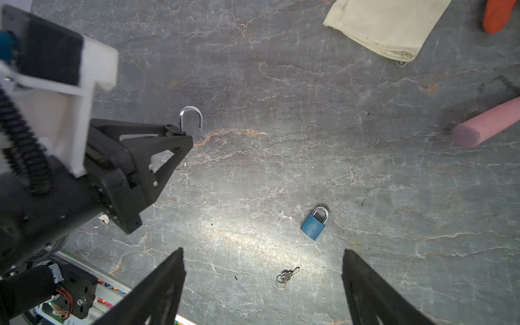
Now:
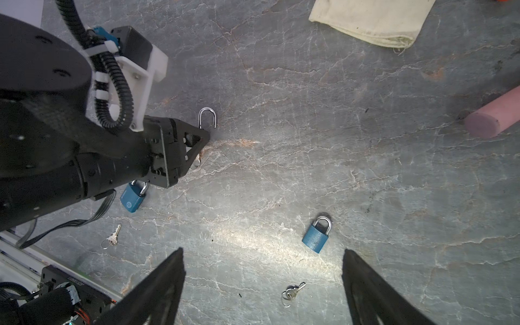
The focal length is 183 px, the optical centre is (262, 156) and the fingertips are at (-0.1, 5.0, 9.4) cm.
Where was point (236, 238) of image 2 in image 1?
[236, 223]
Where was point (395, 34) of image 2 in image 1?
[400, 49]
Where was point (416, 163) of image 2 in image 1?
[407, 165]
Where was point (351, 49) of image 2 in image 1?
[359, 56]
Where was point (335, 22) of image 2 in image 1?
[347, 30]
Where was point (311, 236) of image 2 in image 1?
[309, 224]
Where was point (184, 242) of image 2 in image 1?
[183, 224]
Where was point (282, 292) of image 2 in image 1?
[277, 275]
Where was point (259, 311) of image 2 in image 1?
[253, 293]
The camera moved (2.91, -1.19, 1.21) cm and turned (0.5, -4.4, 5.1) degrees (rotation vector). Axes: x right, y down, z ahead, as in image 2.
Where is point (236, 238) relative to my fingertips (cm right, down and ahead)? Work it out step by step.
Match in image 1: (236, 223)
Lens distortion: small
With the camera's turn undone = (236, 223) rotated by (-0.5, 4.4, -5.1) degrees = (256, 226)
Disparity in x = 256 - 236 = 20 px
Pixels from centre = 256 - 262 = -6 px
Depth = (focal length · move right - pixels from centre · move ahead) / disparity = (183 · 2.91 - (-6) · 1.21) / 20 = (532.53 - (-7.26)) / 20 = 539.79 / 20 = 27.0 cm
Right of the camera ≈ -3.9 cm
Down from the camera ≈ 11.4 cm
From the fingertips = (right, down, depth) - fingertips = (-3.9, 11.4, 27.0) - (-0.1, 5.0, 9.4) = (-3.8, 6.4, 17.6) cm
Between the fingers? no
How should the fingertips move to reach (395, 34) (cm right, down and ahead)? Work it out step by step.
Match in image 1: (400, 49)
Lens distortion: small
With the camera's turn undone = (400, 49) rotated by (-0.5, 4.4, -5.1) degrees = (412, 31)
Disparity in x = 412 - 395 = 17 px
Pixels from centre = 412 - 262 = 150 px
Depth = (focal length · move right - pixels from centre · move ahead) / disparity = (183 · 2.91 - 150 · 1.21) / 17 = (532.53 - 181.5) / 17 = 351.03 / 17 = 20.6 cm
Right of the camera ≈ 15.0 cm
Down from the camera ≈ -12.9 cm
From the fingertips = (right, down, depth) - fingertips = (15.0, -12.9, 20.6) - (-0.1, 5.0, 9.4) = (15.1, -17.9, 11.2) cm
Between the fingers? no
